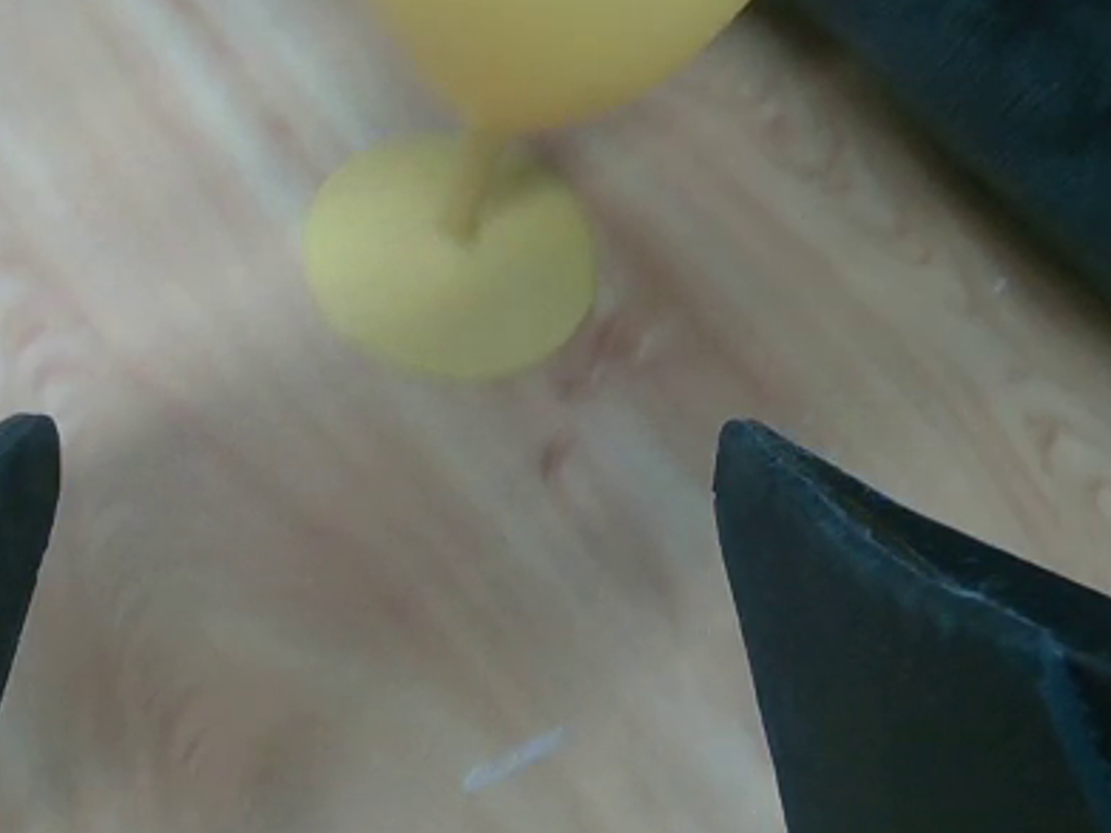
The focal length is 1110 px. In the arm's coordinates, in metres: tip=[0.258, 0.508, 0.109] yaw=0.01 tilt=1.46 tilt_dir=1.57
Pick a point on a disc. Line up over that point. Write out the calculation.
Disc: pixel (433, 302)
Where the gripper would land: (339, 651)
Offset right in the image ≈ 0.019 m
Offset up in the image ≈ 0.083 m
Image right, in the arm's axes = (cos(yaw), sin(yaw)) = (cos(0.01), sin(0.01)) = (1.000, 0.010)
Image up, in the arm's axes = (-sin(yaw), cos(yaw)) = (-0.010, 1.000)
Move = offset right × image right + offset up × image up = 0.019 × (1.000, 0.010) + 0.083 × (-0.010, 1.000) = (0.018, 0.083) m
New position = tip + move = (0.258, 0.508) + (0.018, 0.083) = (0.276, 0.591) m
Distance to move = √(0.018² + 0.083²) = 0.085 m
Lined up before moving (within 0.02 m)? 0.085 ≥ 0.02, so no
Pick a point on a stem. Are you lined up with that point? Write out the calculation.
Stem: pixel (478, 169)
Where the gripper would land: (339, 651)
Offset right in the image ≈ 0.024 m
Offset up in the image ≈ 0.093 m
Image right, in the arm's axes = (cos(yaw), sin(yaw)) = (cos(0.01), sin(0.01)) = (1.000, 0.010)
Image up, in the arm's axes = (-sin(yaw), cos(yaw)) = (-0.010, 1.000)
Move = offset right × image right + offset up × image up = 0.024 × (1.000, 0.010) + 0.093 × (-0.010, 1.000) = (0.023, 0.093) m
New position = tip + move = (0.258, 0.508) + (0.023, 0.093) = (0.281, 0.601) m
Distance to move = √(0.023² + 0.093²) = 0.096 m
Lined up (within 0.02 m)? 0.096 ≥ 0.02, so no
